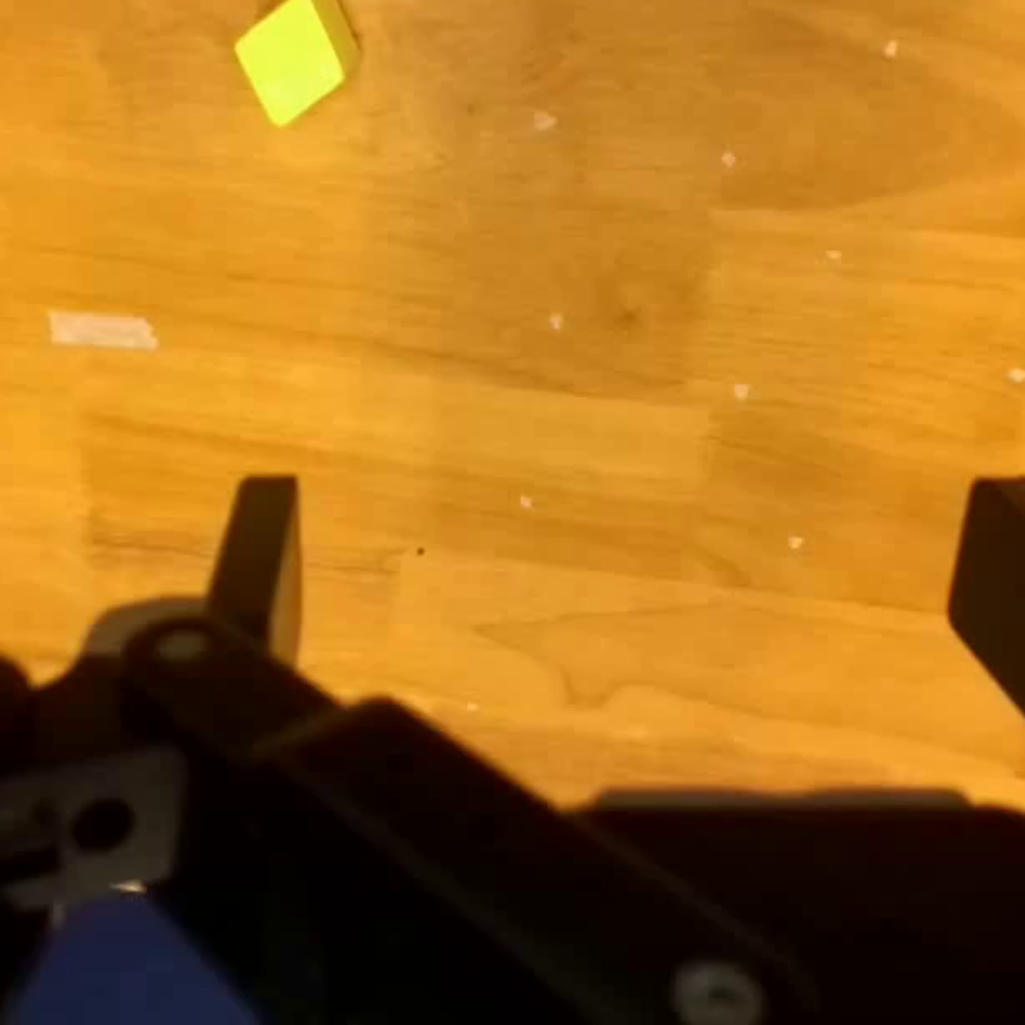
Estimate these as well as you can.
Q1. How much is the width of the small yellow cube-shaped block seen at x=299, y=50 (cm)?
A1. about 3.5 cm

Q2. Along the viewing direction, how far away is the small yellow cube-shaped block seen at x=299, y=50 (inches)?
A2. about 14.6 in

